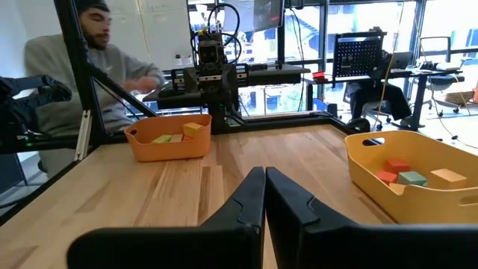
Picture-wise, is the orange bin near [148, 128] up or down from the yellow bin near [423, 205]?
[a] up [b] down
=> [a]
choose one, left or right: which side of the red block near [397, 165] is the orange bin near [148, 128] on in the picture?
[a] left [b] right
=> [a]
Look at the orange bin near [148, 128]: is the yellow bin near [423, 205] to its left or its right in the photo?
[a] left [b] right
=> [b]
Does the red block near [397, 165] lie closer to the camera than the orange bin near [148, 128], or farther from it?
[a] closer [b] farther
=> [a]
